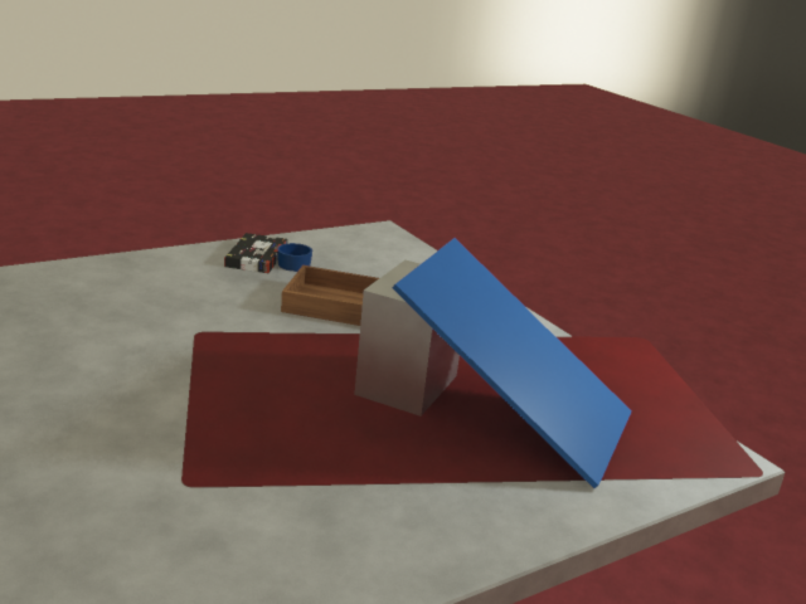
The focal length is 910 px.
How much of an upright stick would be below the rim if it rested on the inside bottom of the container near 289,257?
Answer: 20 mm
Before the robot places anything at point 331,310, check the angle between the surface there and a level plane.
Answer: 90°
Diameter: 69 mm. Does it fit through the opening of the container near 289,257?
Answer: No
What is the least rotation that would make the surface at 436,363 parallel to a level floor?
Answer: 90°
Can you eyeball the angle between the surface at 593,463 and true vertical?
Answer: 57°
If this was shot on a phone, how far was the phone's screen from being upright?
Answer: 24°
